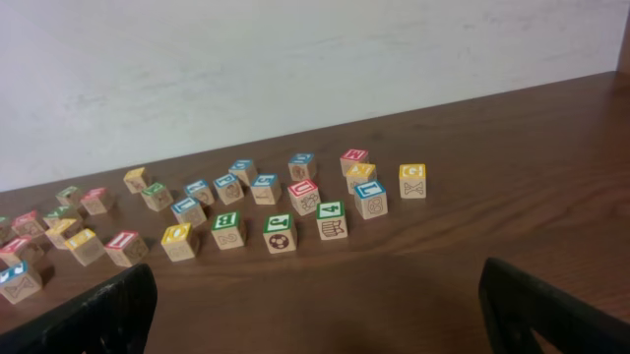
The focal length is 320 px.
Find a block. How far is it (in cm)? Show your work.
Location: (279, 232)
Edge pixels: (277, 215), (282, 252)
Size in the image = sqrt((282 - 277)**2 + (252 - 215)**2) = 37 px
True size ~ 4.0 cm
Distance = focal length * true size / size in the image = 320 * 4.0 / 37 = 34.6 cm
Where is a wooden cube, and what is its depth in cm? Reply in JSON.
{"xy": [125, 249], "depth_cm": 36.6}
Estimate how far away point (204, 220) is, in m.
0.427
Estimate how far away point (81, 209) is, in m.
0.525
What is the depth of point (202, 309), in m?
0.307
